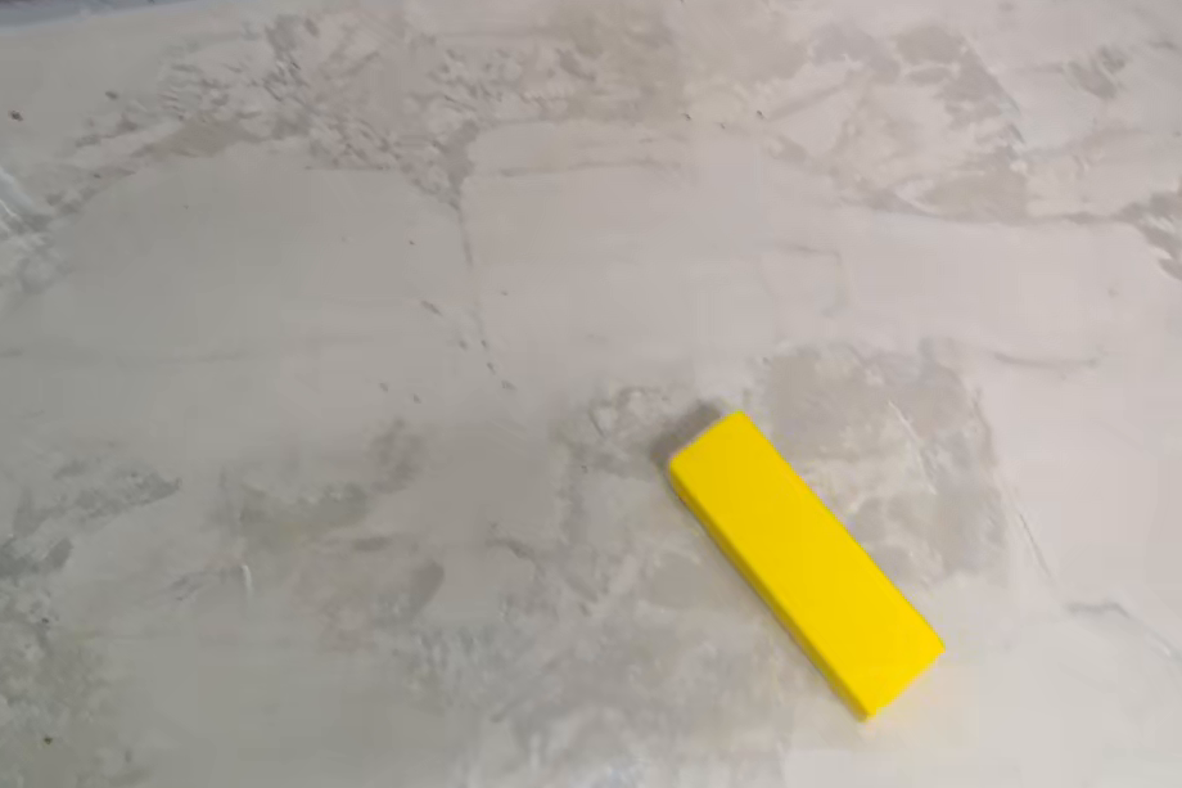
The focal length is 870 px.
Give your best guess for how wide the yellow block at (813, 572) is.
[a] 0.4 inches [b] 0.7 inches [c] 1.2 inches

c

